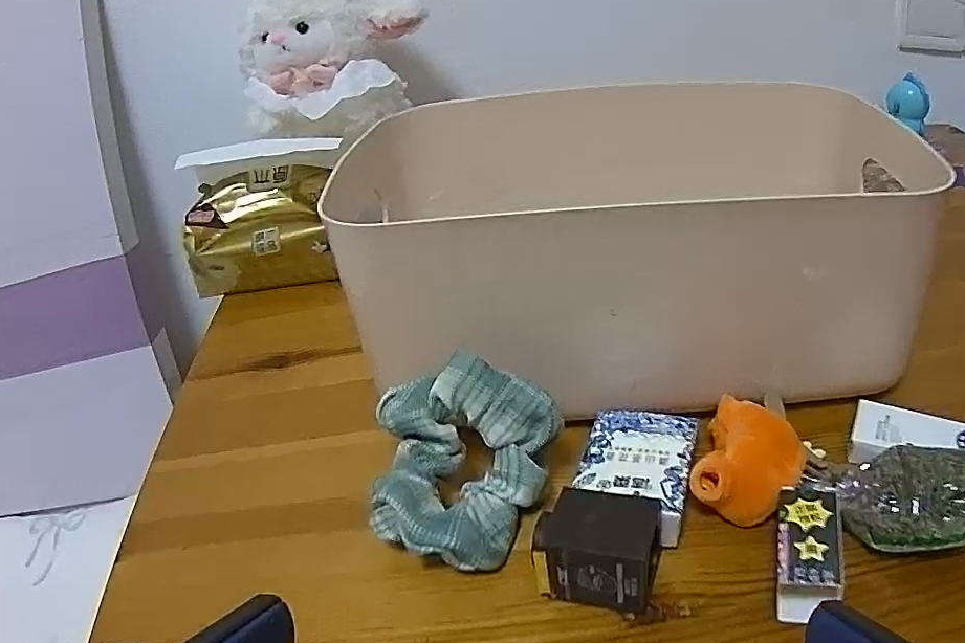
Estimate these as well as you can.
Which is smaller in real life, the orange toy seen at (758, 459) or the beige plastic bin seen at (641, 246)? Answer: orange toy
In which direction, left or right, would the blue-and-white patterned box seen at (635, 449) need to slide to be horizontally centred in this wrist-camera image? Answer: left
Hey, the place where the orange toy seen at (758, 459) is: how would the blue-and-white patterned box seen at (635, 449) have to move to get there, in the camera's left/right, up/down and forward/back? Measure in cm. Use signs: + is right and down and forward. Answer: 5, 0, -2
Along the camera's axes, how far is it from the beige plastic bin seen at (641, 246) to the orange toy seen at (758, 459) in each of left/right, up/down and forward/back? Measure in cm. Use signs: + is right and down and forward. Answer: 5, 9, 1
